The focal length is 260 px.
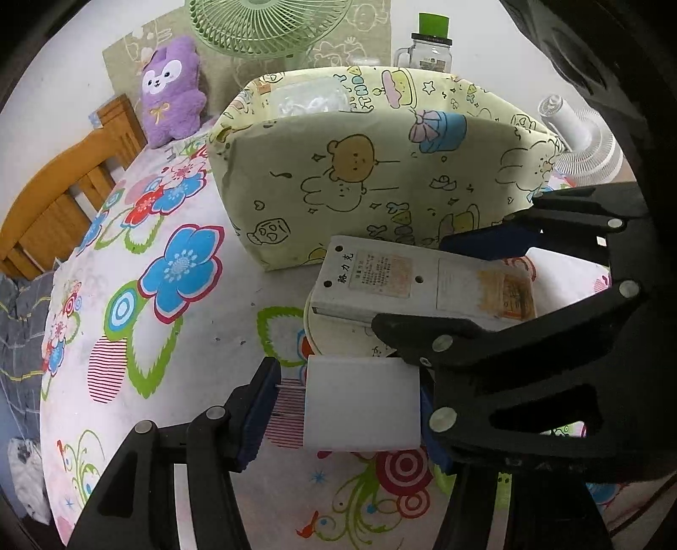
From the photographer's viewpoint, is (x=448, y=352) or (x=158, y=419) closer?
(x=448, y=352)

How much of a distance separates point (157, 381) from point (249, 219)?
0.389 ft

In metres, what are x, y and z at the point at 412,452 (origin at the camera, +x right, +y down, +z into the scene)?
(0.036, 0.078, 0.109)

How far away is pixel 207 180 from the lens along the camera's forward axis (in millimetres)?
241

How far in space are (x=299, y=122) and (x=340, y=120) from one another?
1.5 centimetres

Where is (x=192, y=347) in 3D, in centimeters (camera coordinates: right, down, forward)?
(-9.3, 3.3, 14.2)

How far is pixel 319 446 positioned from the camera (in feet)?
0.281

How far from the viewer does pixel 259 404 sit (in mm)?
83

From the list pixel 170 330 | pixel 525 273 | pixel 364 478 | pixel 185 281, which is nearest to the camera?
pixel 364 478

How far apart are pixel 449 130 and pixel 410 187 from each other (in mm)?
35

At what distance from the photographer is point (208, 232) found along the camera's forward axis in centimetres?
19.4

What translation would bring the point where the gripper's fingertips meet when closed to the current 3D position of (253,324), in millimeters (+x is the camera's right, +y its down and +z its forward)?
(-52, -17, 19)

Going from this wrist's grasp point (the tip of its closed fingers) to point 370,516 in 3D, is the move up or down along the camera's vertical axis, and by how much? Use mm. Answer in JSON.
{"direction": "down", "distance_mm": 73}

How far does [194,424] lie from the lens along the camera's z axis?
0.214ft

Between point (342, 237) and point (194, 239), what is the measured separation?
0.136m

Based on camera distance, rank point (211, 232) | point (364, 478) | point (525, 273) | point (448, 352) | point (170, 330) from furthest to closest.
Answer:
1. point (211, 232)
2. point (170, 330)
3. point (525, 273)
4. point (364, 478)
5. point (448, 352)

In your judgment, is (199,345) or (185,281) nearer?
(199,345)

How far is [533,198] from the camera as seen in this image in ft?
0.350

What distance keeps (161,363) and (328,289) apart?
12.1 cm

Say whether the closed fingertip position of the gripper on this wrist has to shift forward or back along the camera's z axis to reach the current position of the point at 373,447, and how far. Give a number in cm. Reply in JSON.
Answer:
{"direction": "back", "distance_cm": 4.6}

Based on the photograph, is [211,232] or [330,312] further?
[211,232]

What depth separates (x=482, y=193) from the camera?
0.123 metres

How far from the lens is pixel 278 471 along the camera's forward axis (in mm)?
106

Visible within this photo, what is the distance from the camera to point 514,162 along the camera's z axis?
0.103 meters

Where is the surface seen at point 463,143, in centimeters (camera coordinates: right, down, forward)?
(5.6, -6.9, 9.4)

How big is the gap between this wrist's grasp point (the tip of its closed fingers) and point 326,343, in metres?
0.013

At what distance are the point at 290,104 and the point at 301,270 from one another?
0.483 feet
